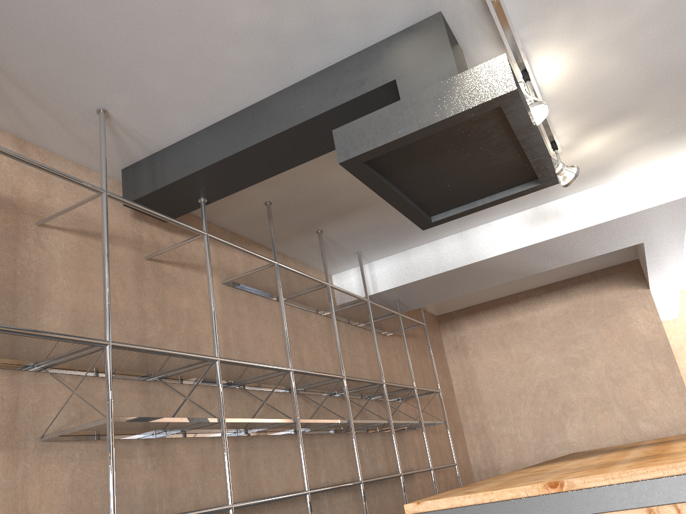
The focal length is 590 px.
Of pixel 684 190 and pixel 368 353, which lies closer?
pixel 684 190

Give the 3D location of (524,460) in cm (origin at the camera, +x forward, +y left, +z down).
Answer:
(594, -181, 205)

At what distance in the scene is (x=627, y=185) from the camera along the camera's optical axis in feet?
12.2

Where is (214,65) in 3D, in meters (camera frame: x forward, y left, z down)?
(2.17, 0.47, -0.70)

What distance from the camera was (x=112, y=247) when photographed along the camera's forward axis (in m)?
2.64

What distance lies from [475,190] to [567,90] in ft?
2.80

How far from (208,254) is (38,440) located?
0.97 meters

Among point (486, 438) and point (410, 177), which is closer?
point (410, 177)

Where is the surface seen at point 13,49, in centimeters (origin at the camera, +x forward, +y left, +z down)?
(195, 108, -67)

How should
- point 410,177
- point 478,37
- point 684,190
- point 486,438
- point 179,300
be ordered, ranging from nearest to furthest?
1. point 410,177
2. point 478,37
3. point 179,300
4. point 684,190
5. point 486,438

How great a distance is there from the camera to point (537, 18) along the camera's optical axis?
2.23 meters

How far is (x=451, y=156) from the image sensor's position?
1.99m

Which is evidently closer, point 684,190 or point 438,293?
point 684,190

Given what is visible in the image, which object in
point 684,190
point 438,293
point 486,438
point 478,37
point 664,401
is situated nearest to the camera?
point 478,37

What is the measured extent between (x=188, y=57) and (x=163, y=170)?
0.62 m

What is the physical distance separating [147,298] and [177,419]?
0.76m

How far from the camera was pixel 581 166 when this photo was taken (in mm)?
3503

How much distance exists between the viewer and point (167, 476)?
8.24ft

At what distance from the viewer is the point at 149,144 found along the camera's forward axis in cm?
257

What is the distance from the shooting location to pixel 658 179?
144 inches

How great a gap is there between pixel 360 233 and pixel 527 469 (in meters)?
1.88

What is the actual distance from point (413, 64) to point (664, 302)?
5.65m

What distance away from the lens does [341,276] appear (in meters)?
4.54
